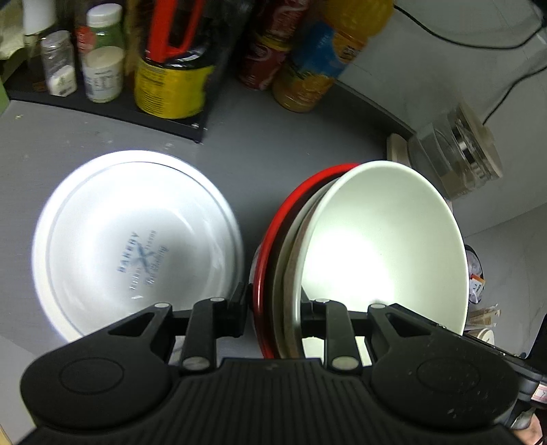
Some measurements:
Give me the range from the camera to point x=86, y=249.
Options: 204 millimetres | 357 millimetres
204 millimetres
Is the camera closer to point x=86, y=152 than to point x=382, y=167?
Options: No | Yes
No
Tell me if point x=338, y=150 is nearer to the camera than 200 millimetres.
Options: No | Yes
No
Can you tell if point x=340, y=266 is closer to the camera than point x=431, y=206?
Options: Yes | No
No
